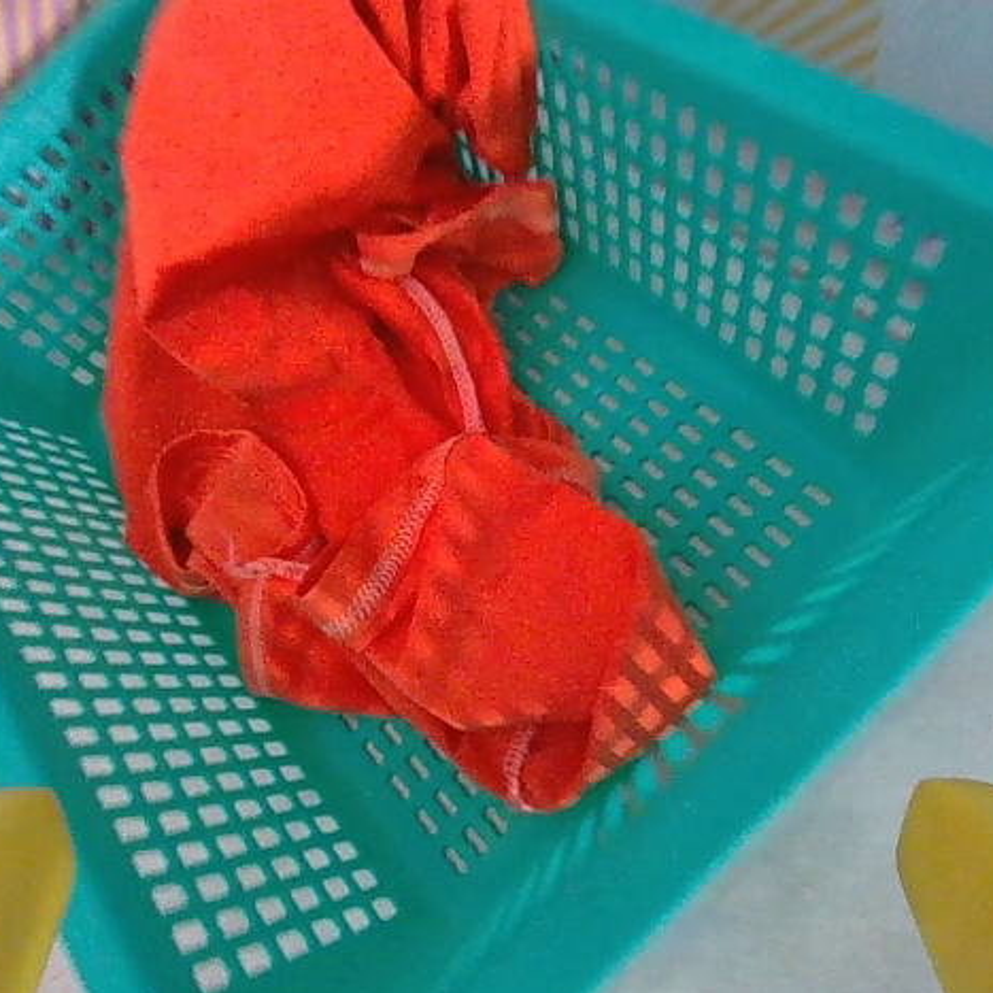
Relative to the basket near 819,277, the t-shirt near 373,426 is on the left in the image.
For the basket near 819,277 versus the t-shirt near 373,426 in the camera frame, the vertical direction is up.
